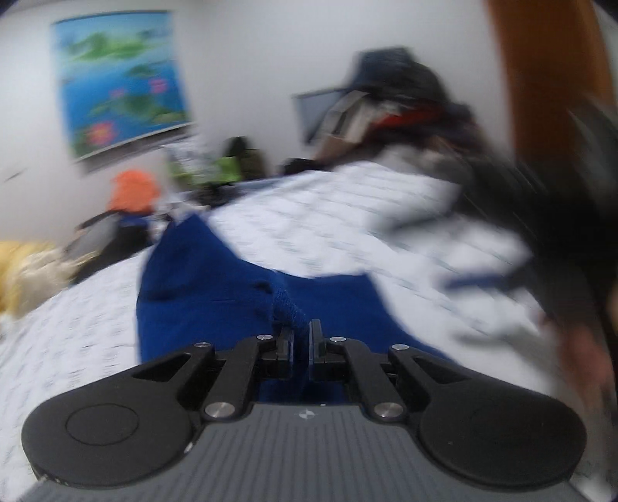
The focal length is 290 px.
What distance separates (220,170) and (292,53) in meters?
1.252

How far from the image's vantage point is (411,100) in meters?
1.415

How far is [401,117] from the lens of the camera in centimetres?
149.1

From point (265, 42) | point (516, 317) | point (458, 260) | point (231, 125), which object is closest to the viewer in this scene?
point (516, 317)

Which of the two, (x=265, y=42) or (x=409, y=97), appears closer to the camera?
(x=409, y=97)

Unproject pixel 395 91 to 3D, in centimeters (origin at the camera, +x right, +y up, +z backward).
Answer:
(53.5, 99.3, -144.1)

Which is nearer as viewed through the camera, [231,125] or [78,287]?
[78,287]

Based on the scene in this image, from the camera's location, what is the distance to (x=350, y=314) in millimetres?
271

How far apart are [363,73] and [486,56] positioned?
0.970m

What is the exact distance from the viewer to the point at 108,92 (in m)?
1.630

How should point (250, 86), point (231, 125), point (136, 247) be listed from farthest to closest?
point (231, 125) > point (250, 86) > point (136, 247)

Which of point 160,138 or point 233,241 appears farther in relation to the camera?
point 160,138

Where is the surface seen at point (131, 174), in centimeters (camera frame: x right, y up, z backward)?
(-100.5, 48.8, -139.9)

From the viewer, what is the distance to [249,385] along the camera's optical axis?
70 millimetres

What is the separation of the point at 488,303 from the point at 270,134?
2681 mm

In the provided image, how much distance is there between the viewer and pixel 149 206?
131.3 centimetres

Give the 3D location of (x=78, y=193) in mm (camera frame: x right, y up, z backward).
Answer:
(-1714, 497, -1636)

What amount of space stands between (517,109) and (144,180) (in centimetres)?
244.1

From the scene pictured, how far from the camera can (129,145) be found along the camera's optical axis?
1.926m

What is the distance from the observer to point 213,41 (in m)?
2.207

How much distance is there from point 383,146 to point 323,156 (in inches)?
15.05

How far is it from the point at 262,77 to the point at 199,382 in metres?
2.808

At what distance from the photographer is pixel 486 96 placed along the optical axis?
1.499 meters
